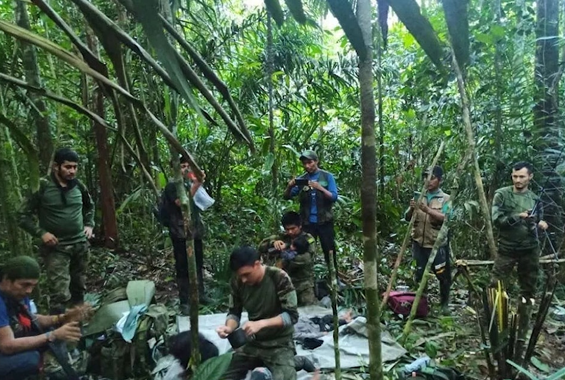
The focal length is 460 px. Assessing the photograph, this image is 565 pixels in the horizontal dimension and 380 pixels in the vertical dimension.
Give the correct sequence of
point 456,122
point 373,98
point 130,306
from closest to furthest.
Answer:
1. point 373,98
2. point 130,306
3. point 456,122

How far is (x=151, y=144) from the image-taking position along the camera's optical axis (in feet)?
16.2

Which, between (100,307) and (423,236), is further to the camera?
(423,236)

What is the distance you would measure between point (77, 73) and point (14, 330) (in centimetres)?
326

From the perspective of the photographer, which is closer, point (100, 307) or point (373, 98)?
point (373, 98)

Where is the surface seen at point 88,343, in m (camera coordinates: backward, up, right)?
(-3.25, -1.08, -1.37)

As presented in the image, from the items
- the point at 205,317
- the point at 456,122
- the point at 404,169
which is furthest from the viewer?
the point at 404,169

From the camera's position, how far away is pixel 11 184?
3.13 metres

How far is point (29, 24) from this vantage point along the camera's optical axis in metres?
3.50

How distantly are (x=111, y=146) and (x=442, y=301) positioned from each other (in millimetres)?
4318

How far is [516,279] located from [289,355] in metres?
3.23

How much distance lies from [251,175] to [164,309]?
144 inches

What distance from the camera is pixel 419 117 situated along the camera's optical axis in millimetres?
6216

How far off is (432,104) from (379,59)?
3.83ft

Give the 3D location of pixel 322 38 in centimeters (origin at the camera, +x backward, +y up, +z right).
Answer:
(-623, 204, 54)

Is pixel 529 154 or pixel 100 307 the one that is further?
pixel 529 154

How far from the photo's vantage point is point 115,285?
488 centimetres

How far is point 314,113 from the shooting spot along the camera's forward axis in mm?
6598

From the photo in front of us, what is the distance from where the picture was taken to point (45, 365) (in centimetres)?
327

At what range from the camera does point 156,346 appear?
3377mm

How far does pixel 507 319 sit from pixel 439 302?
192cm

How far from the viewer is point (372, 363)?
5.68 feet

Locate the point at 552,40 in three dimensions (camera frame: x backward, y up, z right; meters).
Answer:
(-4.56, 1.48, 2.67)
